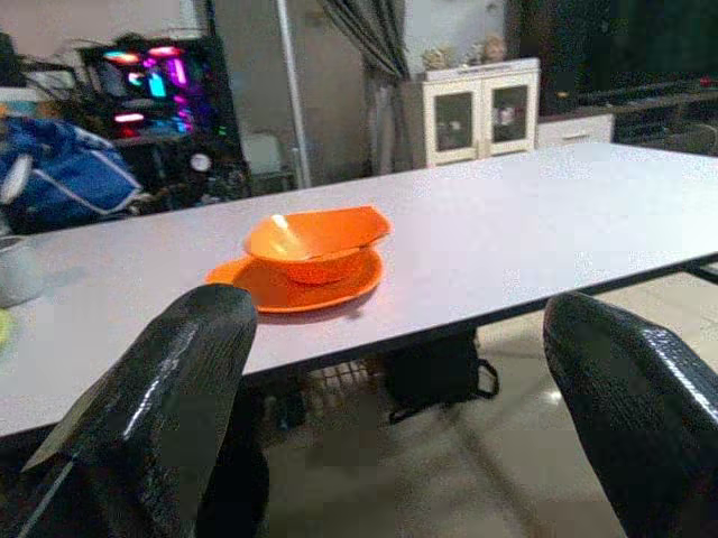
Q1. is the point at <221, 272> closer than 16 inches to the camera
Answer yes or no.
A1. no

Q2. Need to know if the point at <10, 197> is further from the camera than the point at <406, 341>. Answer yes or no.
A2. yes

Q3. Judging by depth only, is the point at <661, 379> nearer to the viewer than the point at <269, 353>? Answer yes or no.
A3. yes

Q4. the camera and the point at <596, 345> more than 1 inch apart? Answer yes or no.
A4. yes

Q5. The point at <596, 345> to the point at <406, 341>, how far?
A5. ~13.7 inches

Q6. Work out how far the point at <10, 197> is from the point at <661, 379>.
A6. They're about 46.0 inches apart.

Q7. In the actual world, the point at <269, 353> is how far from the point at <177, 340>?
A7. The distance is about 14.0 inches.

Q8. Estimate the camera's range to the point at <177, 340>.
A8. 2.8 inches from the camera.

